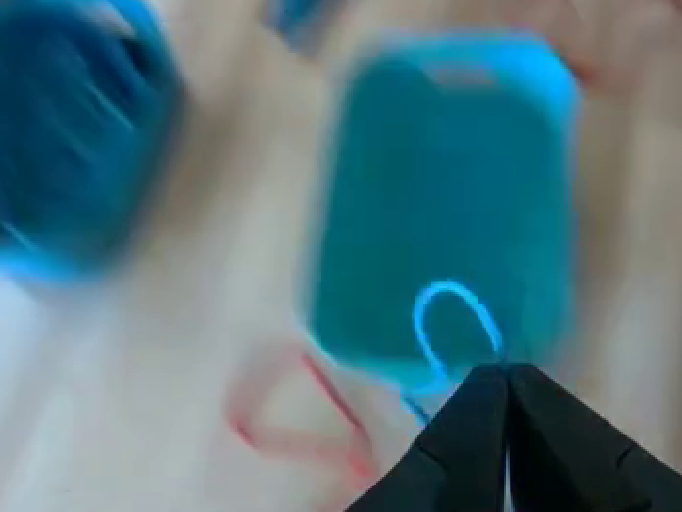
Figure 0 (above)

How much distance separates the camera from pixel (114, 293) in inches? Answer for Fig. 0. 13.8in
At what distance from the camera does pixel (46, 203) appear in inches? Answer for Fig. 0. 13.7in
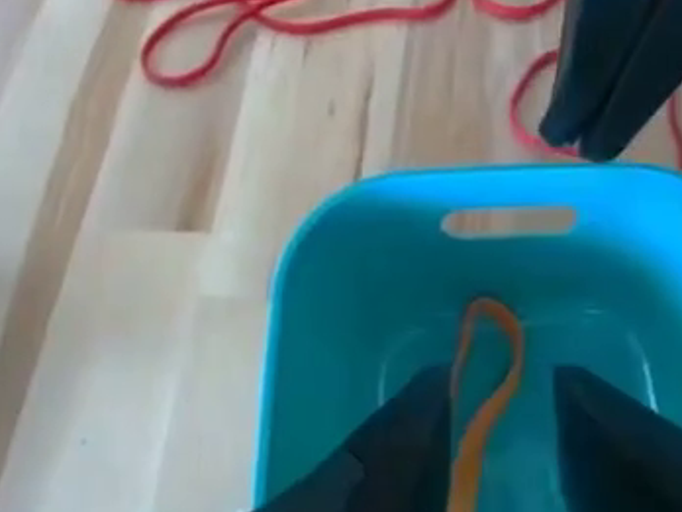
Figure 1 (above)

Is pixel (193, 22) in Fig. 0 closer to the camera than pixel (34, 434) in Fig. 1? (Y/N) N
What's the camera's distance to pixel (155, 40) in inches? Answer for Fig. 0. 14.1in
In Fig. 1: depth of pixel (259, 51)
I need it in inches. 9.8in
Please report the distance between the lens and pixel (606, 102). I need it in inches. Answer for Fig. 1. 3.0in
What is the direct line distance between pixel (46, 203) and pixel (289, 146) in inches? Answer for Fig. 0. 4.9in
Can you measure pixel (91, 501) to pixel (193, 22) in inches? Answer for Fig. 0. 11.1in
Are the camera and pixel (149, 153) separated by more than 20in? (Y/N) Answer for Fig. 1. N
